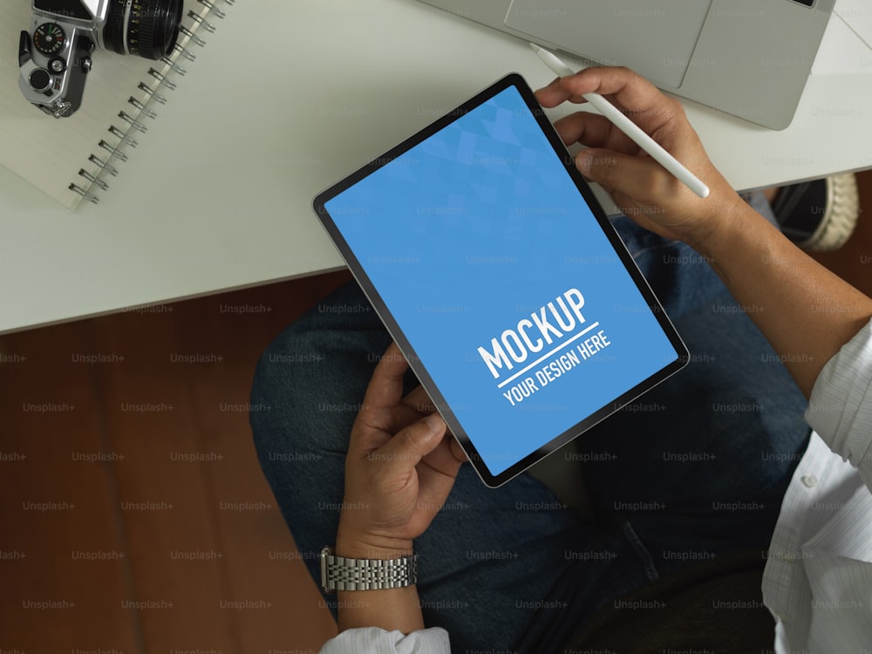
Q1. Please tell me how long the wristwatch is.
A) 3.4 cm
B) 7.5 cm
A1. B

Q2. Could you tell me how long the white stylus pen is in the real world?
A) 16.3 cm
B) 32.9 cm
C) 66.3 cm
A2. A

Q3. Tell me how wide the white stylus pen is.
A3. 1.0 cm

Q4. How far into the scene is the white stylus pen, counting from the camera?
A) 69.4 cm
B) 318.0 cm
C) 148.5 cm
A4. A

